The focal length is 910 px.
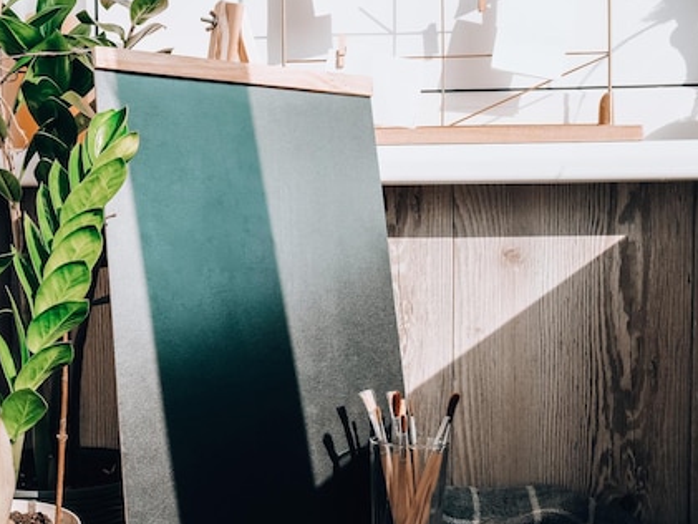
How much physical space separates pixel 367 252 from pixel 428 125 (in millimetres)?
401

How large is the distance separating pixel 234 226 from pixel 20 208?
43 centimetres

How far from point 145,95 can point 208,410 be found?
396 millimetres

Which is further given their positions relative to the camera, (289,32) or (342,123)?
(289,32)

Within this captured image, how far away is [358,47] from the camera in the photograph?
62.4 inches

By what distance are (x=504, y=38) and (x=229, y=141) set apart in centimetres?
59

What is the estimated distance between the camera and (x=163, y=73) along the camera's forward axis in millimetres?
1127

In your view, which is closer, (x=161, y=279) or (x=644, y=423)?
(x=161, y=279)

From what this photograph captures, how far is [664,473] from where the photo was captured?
1.56 m

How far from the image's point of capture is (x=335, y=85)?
1.28 metres

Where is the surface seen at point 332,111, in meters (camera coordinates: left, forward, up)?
(0.02, 1.28, 0.21)

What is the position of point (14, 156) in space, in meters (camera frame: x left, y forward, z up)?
(0.52, 1.38, 0.16)

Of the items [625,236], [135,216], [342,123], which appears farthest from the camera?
[625,236]

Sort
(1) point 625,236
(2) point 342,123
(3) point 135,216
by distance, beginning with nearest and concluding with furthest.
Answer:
1. (3) point 135,216
2. (2) point 342,123
3. (1) point 625,236

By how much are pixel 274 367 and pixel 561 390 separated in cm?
62

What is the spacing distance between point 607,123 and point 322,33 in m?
0.50

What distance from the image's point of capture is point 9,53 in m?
1.19

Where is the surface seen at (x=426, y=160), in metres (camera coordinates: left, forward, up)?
(-0.12, 1.39, 0.15)

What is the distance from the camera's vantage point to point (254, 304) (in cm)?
115

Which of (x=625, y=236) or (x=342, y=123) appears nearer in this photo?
(x=342, y=123)

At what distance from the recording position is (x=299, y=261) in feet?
3.94

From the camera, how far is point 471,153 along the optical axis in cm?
139

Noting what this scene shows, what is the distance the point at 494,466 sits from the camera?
1.57 metres
